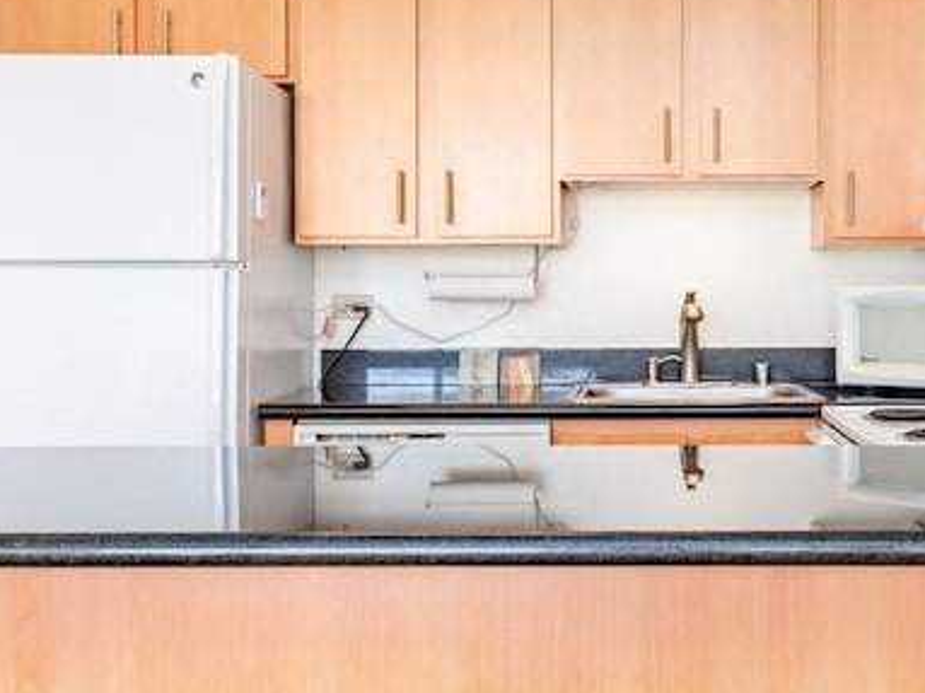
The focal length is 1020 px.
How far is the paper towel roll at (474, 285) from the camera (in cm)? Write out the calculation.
Edges: (425, 287), (537, 288)
True span ≈ 34.1 cm
Apparent span = √((537 - 425)² + (288 - 287)²) = 112 px
Distance from the camera = focal length · true span / apparent span = 1020 · 34.1 / 112 = 310.6 cm
